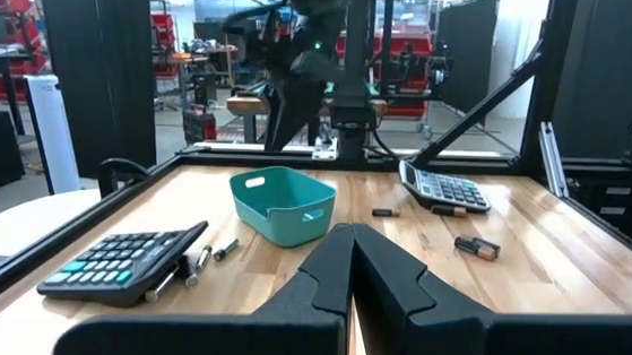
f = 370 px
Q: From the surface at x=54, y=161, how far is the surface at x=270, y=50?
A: 2.35 m
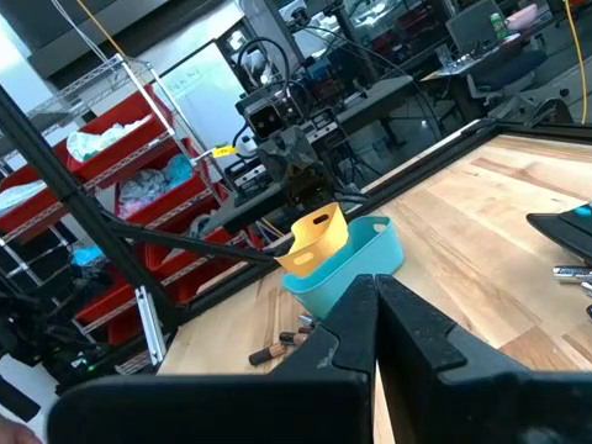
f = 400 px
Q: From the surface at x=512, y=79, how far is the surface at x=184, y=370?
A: 2.46 m
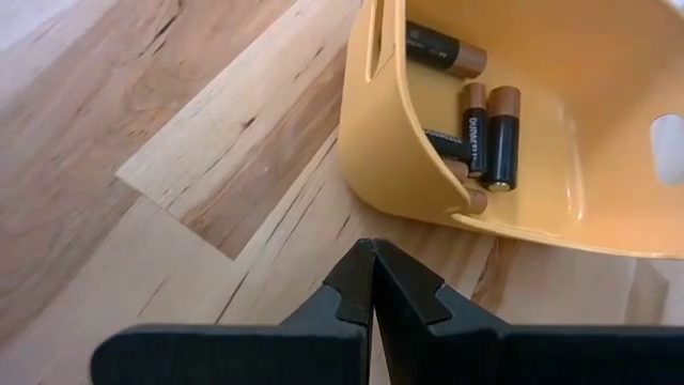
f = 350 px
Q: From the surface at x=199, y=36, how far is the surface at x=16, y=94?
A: 0.06 m
